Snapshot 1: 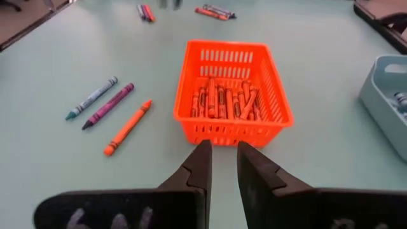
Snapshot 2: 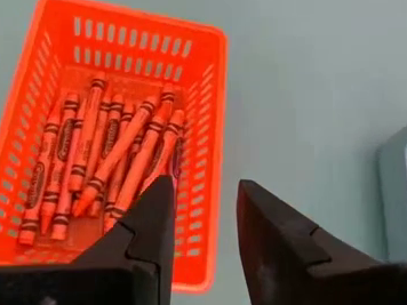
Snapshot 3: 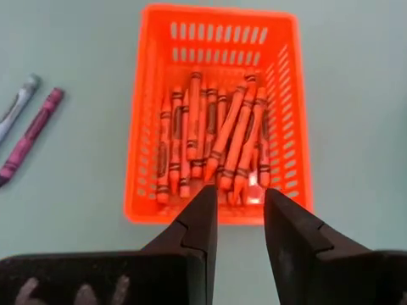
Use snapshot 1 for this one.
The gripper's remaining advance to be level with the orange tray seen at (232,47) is 21 cm.
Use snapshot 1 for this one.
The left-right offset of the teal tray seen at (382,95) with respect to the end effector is 21 cm to the right.
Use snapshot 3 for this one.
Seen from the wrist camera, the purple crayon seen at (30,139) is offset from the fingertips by 16 cm to the left.
